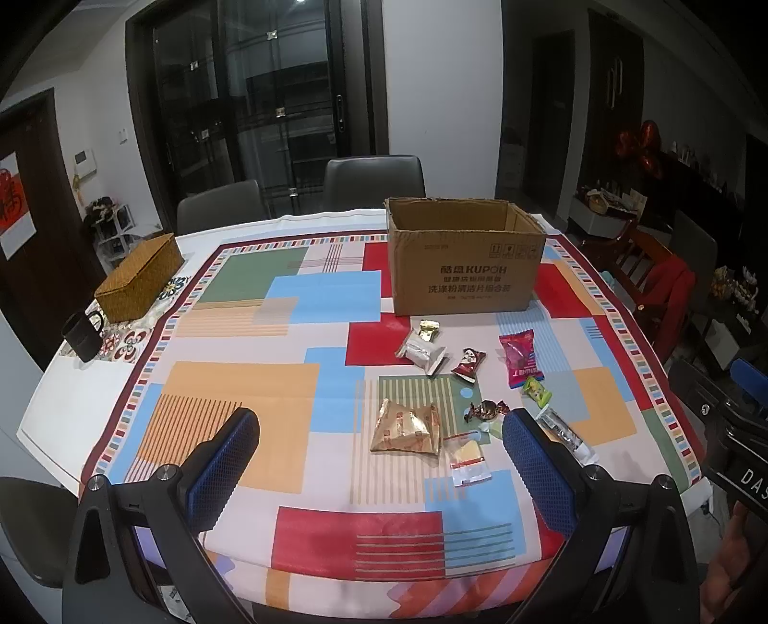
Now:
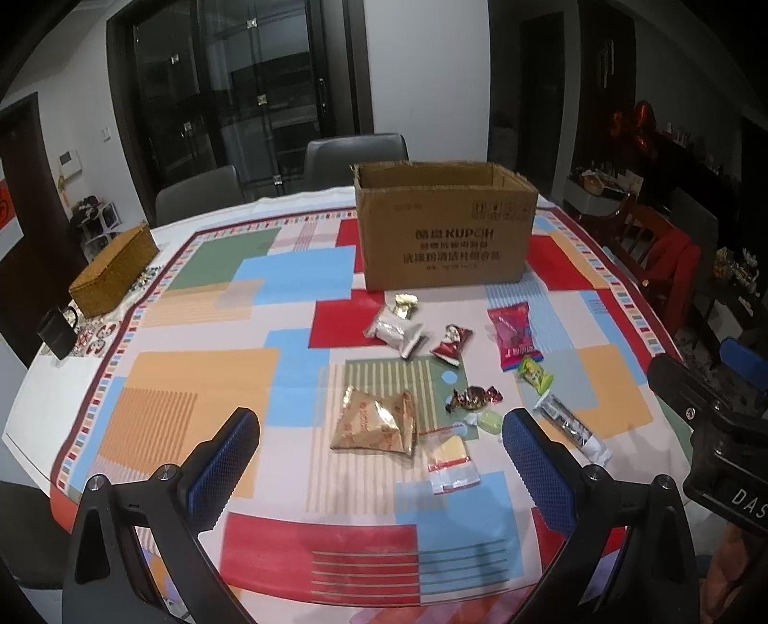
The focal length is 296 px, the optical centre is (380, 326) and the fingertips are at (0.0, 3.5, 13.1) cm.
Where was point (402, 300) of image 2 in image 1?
[427, 325]
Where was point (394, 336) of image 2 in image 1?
[421, 357]
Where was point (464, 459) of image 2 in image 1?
[479, 459]
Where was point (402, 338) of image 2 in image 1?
[428, 359]
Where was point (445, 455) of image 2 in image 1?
[464, 456]
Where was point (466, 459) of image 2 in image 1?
[480, 459]
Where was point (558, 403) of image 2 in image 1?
[555, 416]
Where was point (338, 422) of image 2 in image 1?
[376, 428]
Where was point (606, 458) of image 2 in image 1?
[594, 461]
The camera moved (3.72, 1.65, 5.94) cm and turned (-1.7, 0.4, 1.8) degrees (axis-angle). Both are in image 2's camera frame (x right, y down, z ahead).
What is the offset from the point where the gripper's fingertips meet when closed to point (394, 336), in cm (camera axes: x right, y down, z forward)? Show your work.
Match in image 1: (421, 357)
Lens distortion: small
With the camera's turn undone = (421, 357) rotated by (1.7, -0.4, -1.8) degrees = (420, 347)
Parallax in x = 420 - 394 = 26 px
Pixels from centre = 420 - 380 = 40 px
Depth = (focal length * move right - pixels from centre * move ahead) / parallax = (296 * 3.72 - 40 * 5.94) / 26 = (1101.12 - 237.6) / 26 = 863.52 / 26 = 33.2 cm
Right of the camera = (x - centre x) * depth / focal length = (394 - 380) * 33.2 / 296 = 1.6 cm
Down from the camera = (y - centre y) * depth / focal length = (336 - 326) * 33.2 / 296 = 1.1 cm
From the fingertips = (right, down, depth) - fingertips = (1.6, 1.1, 33.2) - (0.0, 3.5, 13.1) = (1.6, -2.4, 20.1) cm
Would closing now pinch that exact spot? no
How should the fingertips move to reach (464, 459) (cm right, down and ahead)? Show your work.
Match in image 1: (479, 459)
Lens distortion: too large to triangulate
Depth by eye ~ 24.1 cm
Right of the camera ~ 7.6 cm
Down from the camera ~ 12.0 cm
From the fingertips = (right, down, depth) - fingertips = (7.6, 12.0, 24.1) - (0.0, 3.5, 13.1) = (7.6, 8.5, 11.0) cm
Would closing now pinch that exact spot? no
